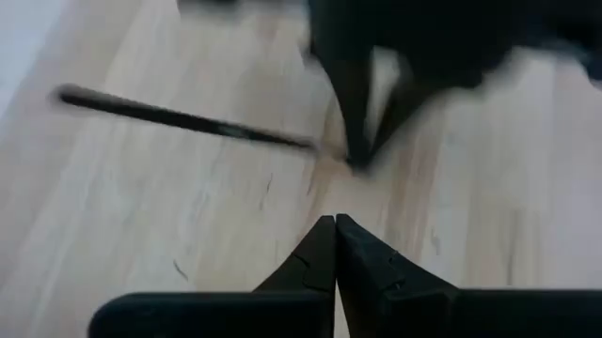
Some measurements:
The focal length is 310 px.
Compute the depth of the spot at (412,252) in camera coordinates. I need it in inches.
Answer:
7 inches.
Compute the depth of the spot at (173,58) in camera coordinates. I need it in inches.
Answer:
8 inches.
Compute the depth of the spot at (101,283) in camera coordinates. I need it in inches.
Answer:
6 inches.
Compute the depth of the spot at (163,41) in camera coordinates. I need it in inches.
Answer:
8 inches.
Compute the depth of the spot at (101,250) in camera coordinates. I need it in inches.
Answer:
6 inches.
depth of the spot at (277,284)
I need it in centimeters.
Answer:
6 centimeters.
